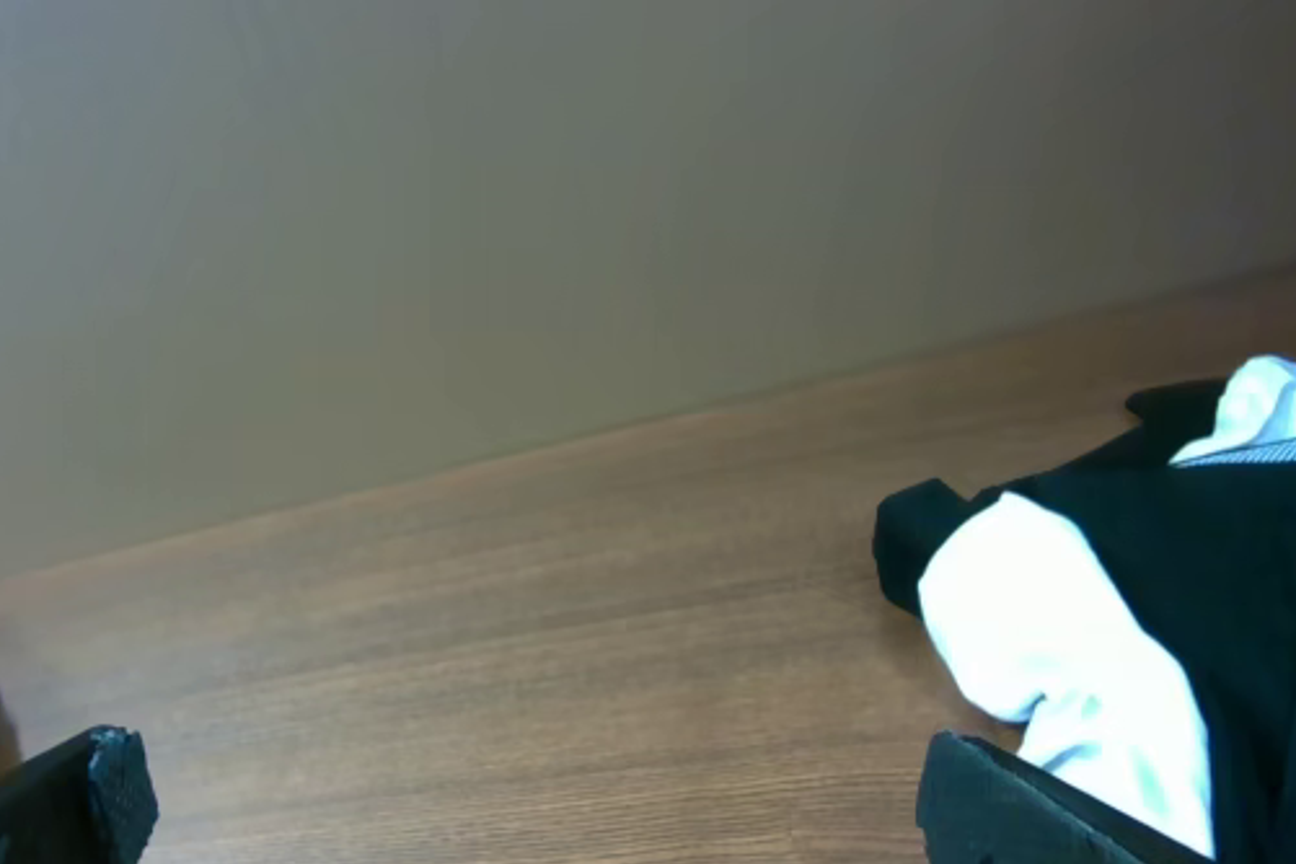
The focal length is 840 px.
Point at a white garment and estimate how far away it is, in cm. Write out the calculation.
Pixel: (1056, 663)
Edge pixels: (1025, 736), (1153, 640)
Apparent size = sqrt((1153 - 1025)**2 + (736 - 640)**2) = 160 px
Real size ~ 5.3 cm
Depth = focal length * real size / apparent size = 840 * 5.3 / 160 = 27.8 cm
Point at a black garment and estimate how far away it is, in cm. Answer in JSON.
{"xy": [1230, 544], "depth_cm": 32.0}
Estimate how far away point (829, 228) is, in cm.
54.5
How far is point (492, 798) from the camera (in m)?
0.347
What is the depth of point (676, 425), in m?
0.607
